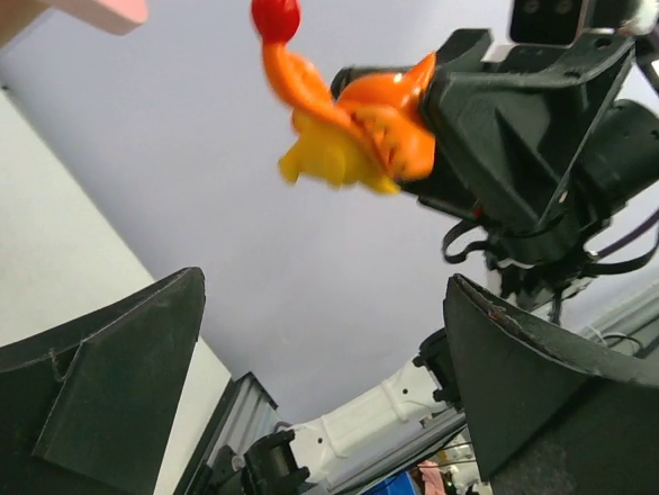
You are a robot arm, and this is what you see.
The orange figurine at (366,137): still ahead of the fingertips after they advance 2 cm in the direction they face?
Yes
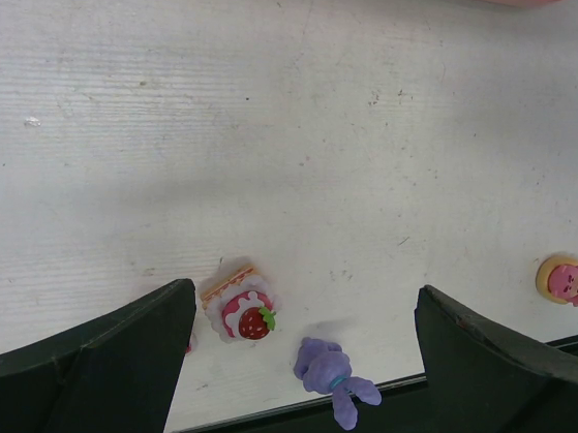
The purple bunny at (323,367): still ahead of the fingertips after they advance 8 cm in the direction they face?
No
